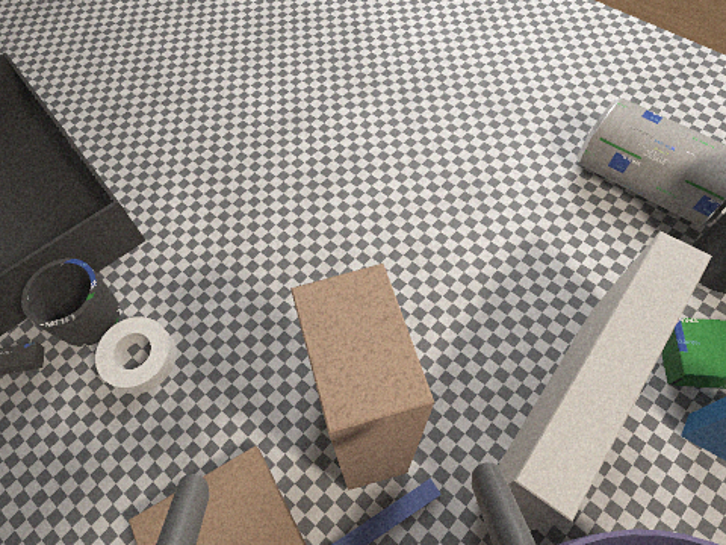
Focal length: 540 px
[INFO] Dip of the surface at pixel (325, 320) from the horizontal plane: 0°
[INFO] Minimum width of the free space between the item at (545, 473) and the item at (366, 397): 52 mm
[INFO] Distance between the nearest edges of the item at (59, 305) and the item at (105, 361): 8 mm
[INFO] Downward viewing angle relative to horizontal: 62°
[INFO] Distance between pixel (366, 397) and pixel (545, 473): 123 mm
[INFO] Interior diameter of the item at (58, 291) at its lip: 53 mm
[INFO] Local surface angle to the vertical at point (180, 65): 90°
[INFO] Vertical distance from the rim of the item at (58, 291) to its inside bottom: 46 mm
